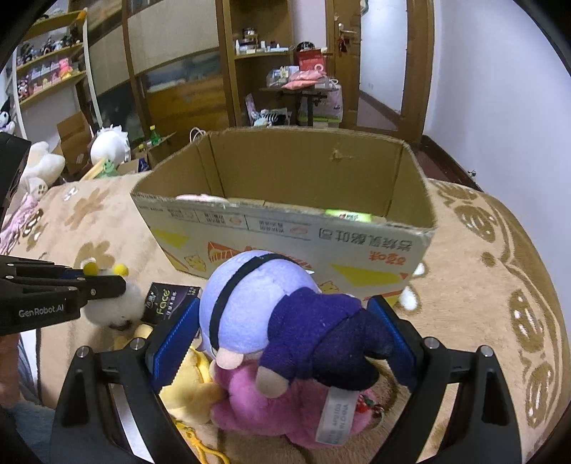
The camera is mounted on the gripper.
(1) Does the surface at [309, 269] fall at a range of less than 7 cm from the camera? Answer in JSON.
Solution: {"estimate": false}
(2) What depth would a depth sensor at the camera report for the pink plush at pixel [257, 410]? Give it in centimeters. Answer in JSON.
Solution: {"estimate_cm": 9.9}
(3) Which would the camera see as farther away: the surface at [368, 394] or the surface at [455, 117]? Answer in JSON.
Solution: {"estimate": "surface at [455, 117]"}
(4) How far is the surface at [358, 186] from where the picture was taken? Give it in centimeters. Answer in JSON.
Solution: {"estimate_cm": 24.8}
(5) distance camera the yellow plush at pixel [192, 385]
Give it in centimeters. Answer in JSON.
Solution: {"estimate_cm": 12.0}
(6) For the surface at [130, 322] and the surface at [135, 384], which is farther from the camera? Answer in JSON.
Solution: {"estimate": "surface at [130, 322]"}
